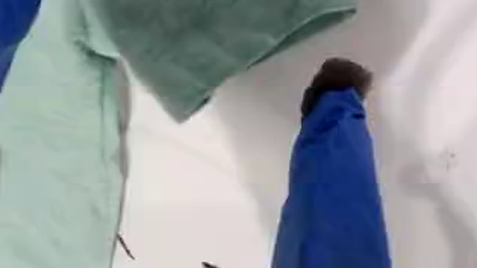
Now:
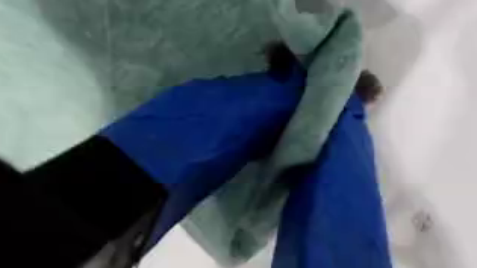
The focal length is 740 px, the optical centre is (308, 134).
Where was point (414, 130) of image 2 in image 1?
[439, 75]
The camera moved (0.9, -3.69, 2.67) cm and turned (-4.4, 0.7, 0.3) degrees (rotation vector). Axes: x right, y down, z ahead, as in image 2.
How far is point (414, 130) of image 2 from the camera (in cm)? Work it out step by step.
In image 1: (439, 75)
Lens distortion: small
Without the rotation = (439, 75) rotated by (4.4, -0.7, -0.3) degrees = (430, 17)
Parallax in y = 17 - 130 = -113 px
Pixels from centre = 17 - 134 = -117 px
Depth = (focal length * move down - pixels from centre * move ahead) / parallax = (740 * (-3.69) - (-117) * 2.67) / (-113) = (-2730.6 - (-312.39)) / (-113) = -2418.21 / (-113) = 21.4 cm
